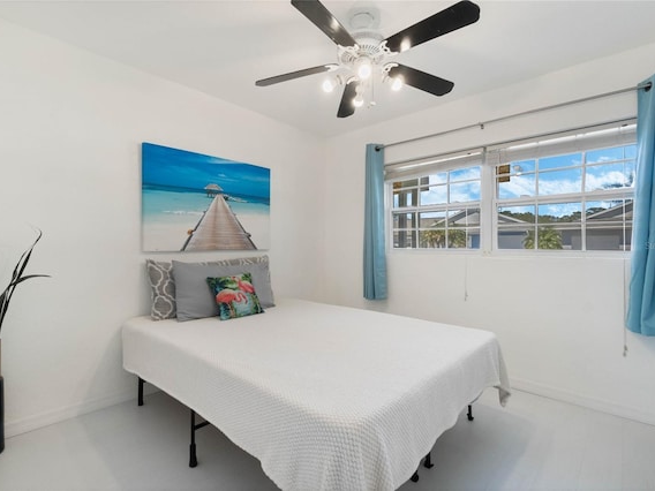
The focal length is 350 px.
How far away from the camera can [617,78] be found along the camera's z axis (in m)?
2.44

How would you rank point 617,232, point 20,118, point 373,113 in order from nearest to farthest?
point 20,118
point 617,232
point 373,113

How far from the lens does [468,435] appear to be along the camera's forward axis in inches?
84.0

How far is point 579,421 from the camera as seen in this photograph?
2344 mm

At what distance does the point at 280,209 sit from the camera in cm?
364

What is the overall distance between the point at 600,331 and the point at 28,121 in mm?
3971

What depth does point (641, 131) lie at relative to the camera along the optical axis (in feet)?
7.53

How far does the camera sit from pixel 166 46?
228cm

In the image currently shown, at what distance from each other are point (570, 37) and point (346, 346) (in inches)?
92.2

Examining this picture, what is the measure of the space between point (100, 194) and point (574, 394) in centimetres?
363

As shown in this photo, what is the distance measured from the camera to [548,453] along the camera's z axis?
1980mm

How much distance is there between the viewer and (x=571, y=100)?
8.50 feet

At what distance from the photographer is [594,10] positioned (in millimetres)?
2009

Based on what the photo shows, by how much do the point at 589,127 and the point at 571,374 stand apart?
5.82 feet

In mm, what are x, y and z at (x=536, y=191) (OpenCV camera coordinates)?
(1672, -430, 2877)

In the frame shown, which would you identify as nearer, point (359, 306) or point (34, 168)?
point (34, 168)

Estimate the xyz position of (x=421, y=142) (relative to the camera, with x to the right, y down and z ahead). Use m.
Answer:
(0.89, -0.98, 3.37)

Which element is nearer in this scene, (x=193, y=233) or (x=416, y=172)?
(x=193, y=233)

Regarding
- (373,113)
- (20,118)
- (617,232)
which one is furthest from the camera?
(373,113)

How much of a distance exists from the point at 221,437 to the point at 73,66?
254cm

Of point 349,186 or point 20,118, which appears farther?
point 349,186

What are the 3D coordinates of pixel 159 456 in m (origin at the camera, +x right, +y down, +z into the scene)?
(-0.91, 1.15, 1.88)

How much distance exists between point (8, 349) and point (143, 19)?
6.90ft
